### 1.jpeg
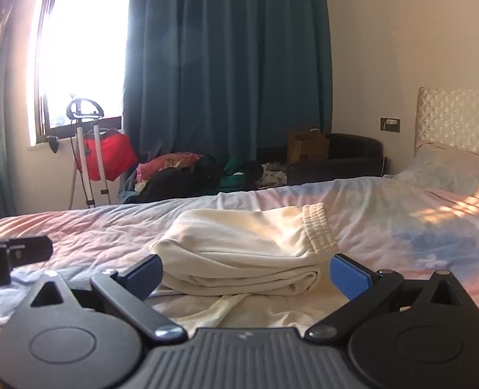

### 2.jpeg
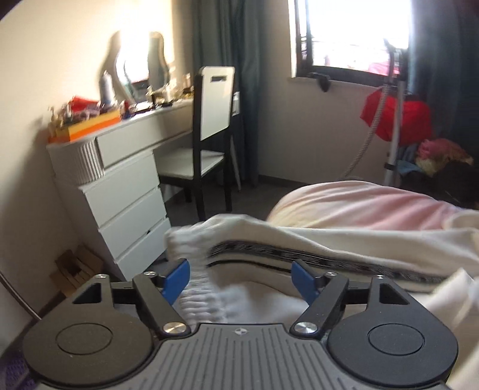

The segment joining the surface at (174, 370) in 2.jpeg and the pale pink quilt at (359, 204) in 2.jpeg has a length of 430 mm.
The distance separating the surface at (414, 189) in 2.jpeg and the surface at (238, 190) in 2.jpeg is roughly 1318 mm.
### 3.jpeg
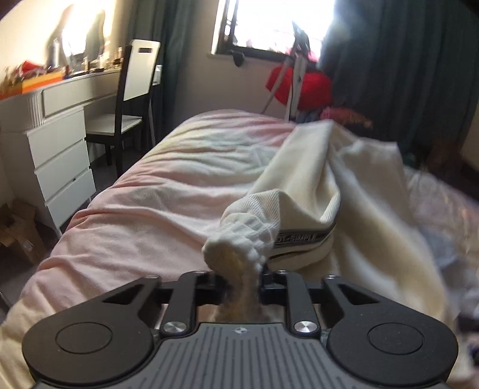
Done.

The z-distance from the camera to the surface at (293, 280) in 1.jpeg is 394 mm.
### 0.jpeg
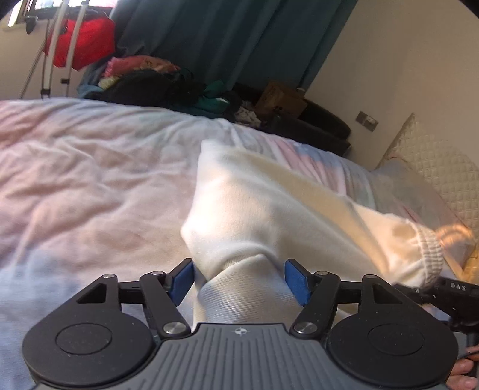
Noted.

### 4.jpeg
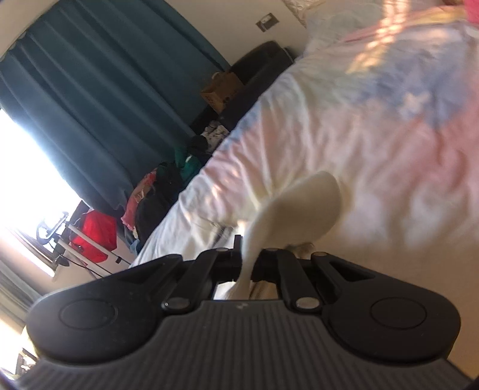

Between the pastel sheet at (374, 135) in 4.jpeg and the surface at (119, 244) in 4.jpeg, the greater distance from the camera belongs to the surface at (119, 244) in 4.jpeg.
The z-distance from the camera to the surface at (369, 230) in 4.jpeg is 215 mm.
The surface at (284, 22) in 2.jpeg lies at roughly 1219 mm from the camera.
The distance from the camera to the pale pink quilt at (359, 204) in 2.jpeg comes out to 396 mm.
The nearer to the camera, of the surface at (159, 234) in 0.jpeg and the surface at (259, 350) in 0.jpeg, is the surface at (259, 350) in 0.jpeg.
